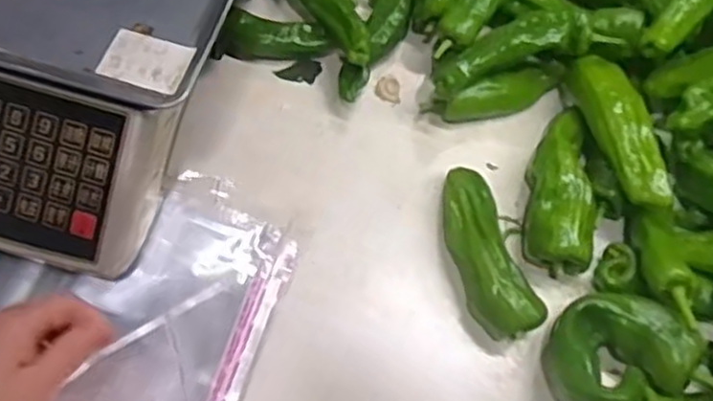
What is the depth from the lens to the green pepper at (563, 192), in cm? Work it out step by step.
Edges: (570, 108), (554, 276)
Actual span across the line of sight ≈ 12.6 cm
Span in the image = √((570 − 554)² + (276 − 108)²) = 169 px
Focal length ≈ 720 px
Depth = focal length × actual span ÷ span in the image = 720 × 12.6 ÷ 169 = 53.7 cm
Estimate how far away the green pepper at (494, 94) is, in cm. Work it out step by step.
Edges: (433, 112), (557, 72)
Actual span across the line of sight ≈ 10.5 cm
Span in the image = √((557 − 433)² + (112 − 72)²) = 130 px
Depth = focal length × actual span ÷ span in the image = 720 × 10.5 ÷ 130 = 58.2 cm
